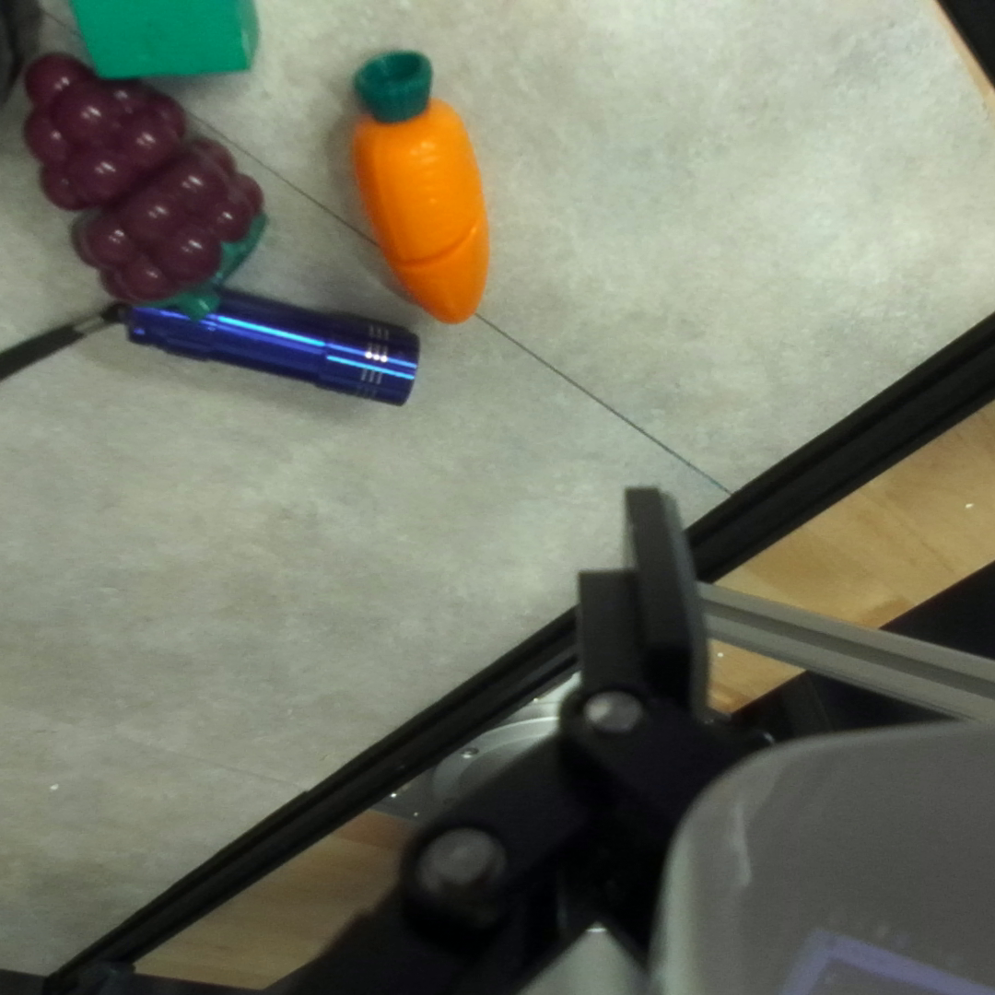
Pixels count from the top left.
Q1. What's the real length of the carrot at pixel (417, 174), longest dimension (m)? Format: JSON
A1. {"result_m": 0.078}

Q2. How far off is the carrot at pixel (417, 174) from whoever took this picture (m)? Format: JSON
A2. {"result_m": 0.266}

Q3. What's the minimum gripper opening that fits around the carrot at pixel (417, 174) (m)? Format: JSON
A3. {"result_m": 0.033}

